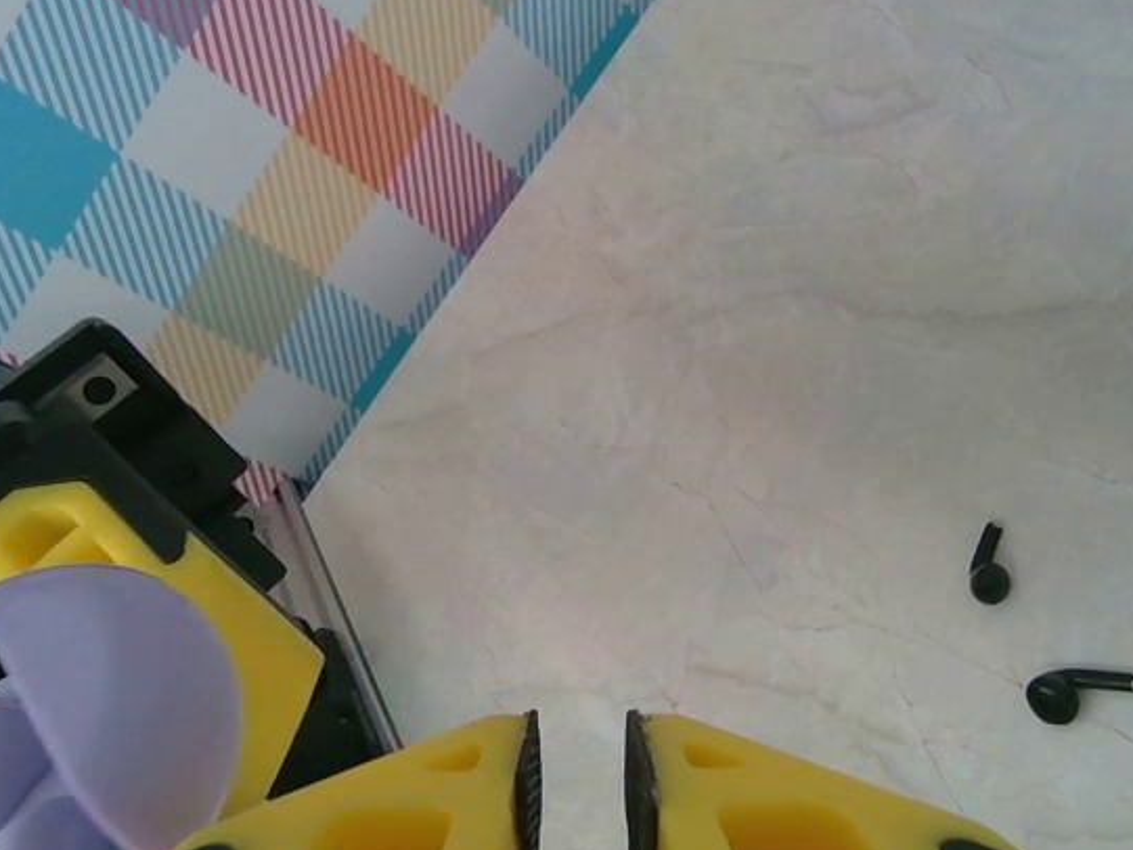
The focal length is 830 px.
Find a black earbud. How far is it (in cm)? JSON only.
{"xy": [989, 580], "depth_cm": 29.9}
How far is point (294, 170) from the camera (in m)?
0.655
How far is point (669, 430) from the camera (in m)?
0.453
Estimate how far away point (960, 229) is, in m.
0.379
